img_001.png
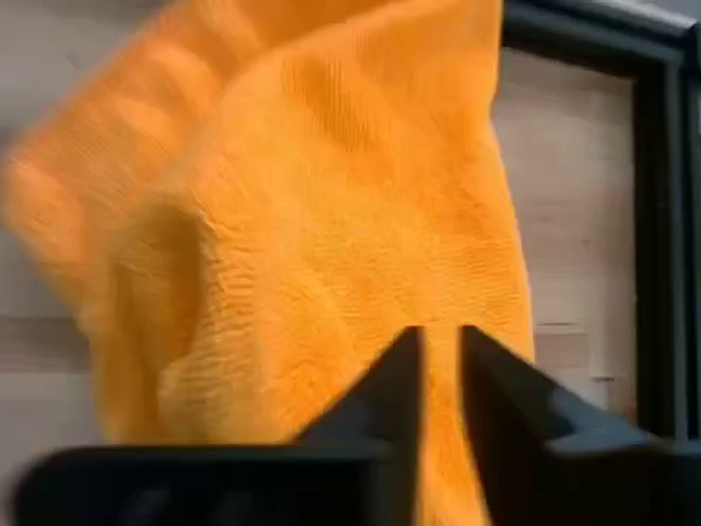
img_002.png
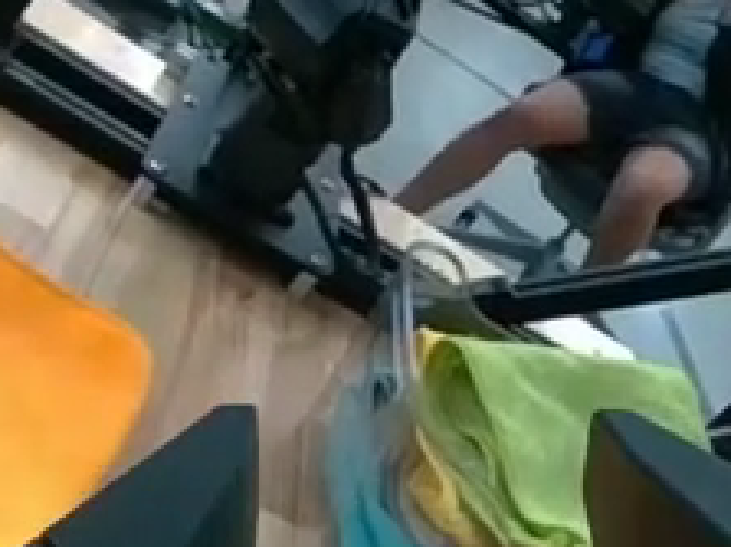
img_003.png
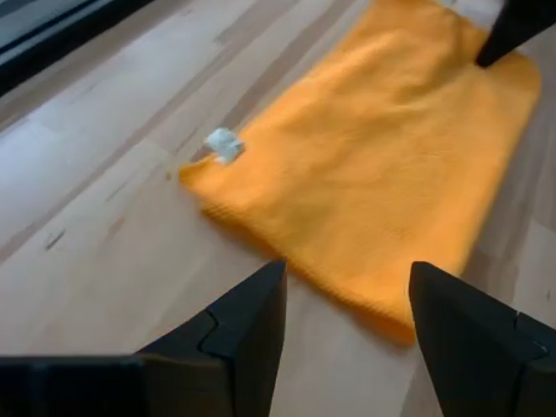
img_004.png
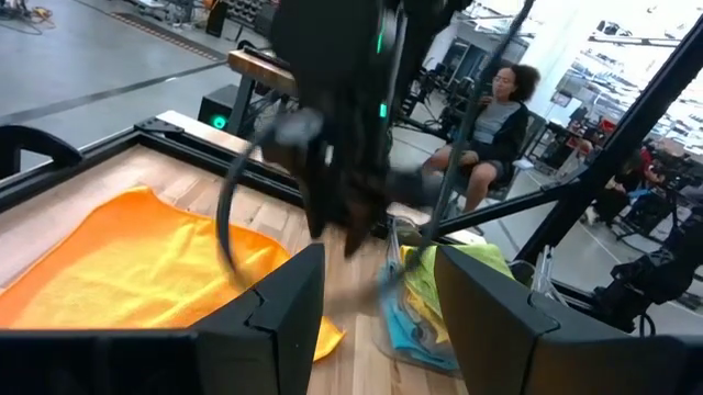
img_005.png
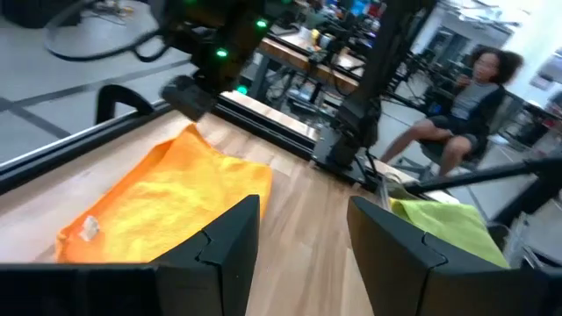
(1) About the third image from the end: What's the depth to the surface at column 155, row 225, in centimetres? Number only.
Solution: 24
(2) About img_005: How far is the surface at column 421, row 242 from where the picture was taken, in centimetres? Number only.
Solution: 7
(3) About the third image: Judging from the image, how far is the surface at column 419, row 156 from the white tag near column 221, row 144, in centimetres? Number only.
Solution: 14
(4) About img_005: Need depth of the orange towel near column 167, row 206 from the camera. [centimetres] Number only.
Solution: 38
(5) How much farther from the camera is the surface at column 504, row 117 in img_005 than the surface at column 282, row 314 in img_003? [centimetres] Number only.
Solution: 232
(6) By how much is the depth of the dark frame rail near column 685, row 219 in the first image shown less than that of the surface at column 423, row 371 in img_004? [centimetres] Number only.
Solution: 22
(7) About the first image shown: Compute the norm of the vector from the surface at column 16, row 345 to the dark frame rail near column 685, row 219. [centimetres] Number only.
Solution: 26
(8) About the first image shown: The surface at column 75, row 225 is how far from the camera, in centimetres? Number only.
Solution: 15
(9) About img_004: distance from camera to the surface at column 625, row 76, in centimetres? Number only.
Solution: 422
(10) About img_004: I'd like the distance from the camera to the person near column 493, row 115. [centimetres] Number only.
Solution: 257
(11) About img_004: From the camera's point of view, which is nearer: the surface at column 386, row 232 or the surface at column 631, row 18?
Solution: surface at column 386, row 232
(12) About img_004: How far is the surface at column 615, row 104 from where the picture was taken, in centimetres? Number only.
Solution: 429
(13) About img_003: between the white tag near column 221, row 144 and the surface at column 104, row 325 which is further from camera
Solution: white tag near column 221, row 144
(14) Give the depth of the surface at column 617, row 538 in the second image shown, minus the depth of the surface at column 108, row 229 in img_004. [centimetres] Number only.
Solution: -31
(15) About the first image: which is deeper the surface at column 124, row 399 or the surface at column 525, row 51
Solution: surface at column 525, row 51
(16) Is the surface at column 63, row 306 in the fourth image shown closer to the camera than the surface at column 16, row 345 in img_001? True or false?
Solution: False
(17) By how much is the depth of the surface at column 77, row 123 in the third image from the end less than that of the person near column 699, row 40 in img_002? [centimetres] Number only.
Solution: 218
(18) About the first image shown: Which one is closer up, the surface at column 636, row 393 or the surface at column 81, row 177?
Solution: surface at column 81, row 177
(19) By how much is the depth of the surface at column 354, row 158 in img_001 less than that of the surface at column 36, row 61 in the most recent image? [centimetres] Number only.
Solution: 193
